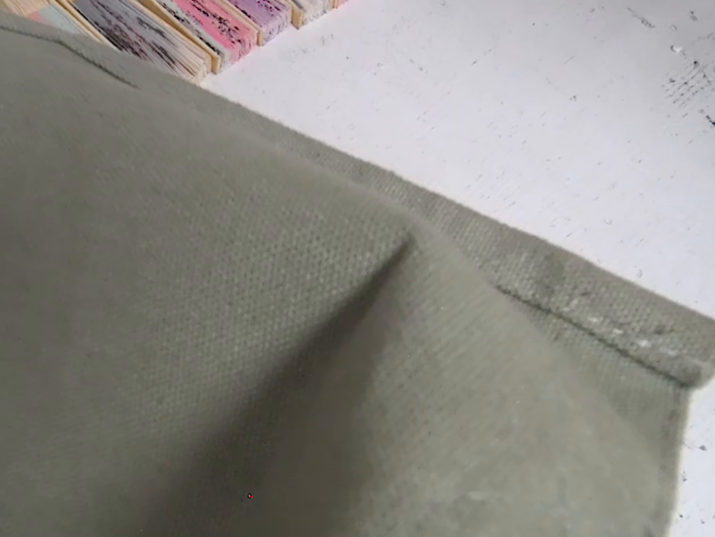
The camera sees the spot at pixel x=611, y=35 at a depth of forty-five centimetres.
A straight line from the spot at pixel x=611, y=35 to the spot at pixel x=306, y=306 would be forty-one centimetres long.
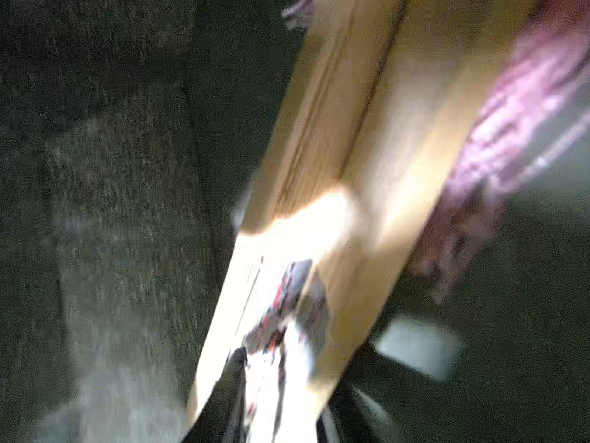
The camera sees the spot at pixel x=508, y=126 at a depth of five centimetres.
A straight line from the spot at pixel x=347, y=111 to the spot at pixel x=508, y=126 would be three centimetres long.
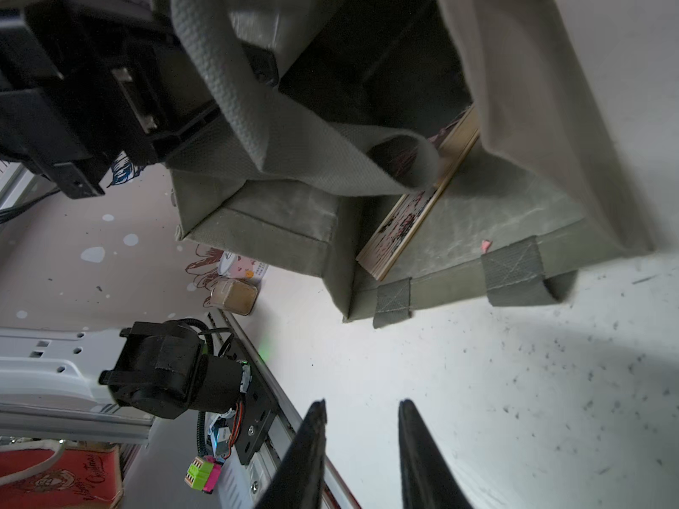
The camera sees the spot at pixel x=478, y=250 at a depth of twenty-three centimetres.
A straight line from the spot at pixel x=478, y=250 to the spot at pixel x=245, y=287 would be forty centimetres long.
